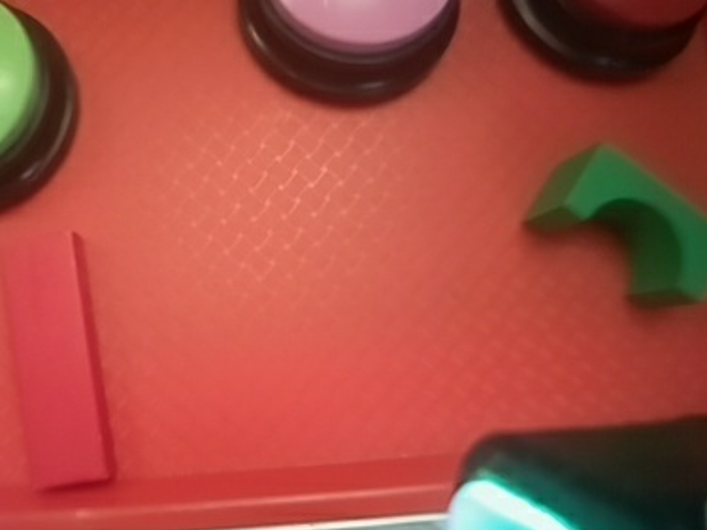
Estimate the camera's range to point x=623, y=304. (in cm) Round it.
27

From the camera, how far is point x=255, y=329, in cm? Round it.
25

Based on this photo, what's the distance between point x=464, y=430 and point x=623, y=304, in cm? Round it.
8

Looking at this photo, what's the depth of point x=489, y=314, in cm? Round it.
26

